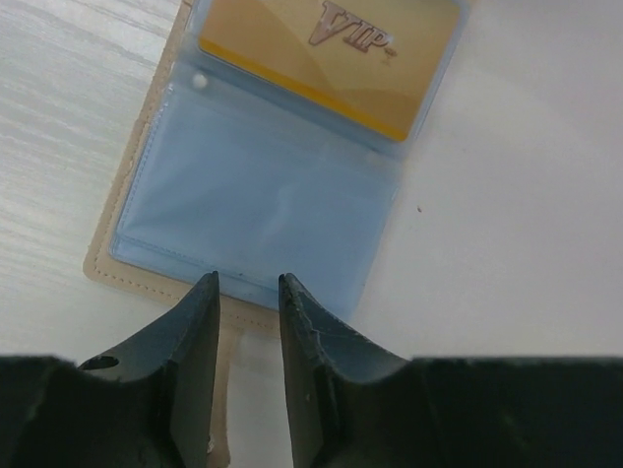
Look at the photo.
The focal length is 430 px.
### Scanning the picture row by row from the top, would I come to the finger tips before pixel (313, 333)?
yes

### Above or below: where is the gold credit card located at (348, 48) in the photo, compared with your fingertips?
above

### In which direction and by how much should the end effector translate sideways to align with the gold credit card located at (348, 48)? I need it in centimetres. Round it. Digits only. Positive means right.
4

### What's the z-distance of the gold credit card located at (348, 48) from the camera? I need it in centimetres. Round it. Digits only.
15

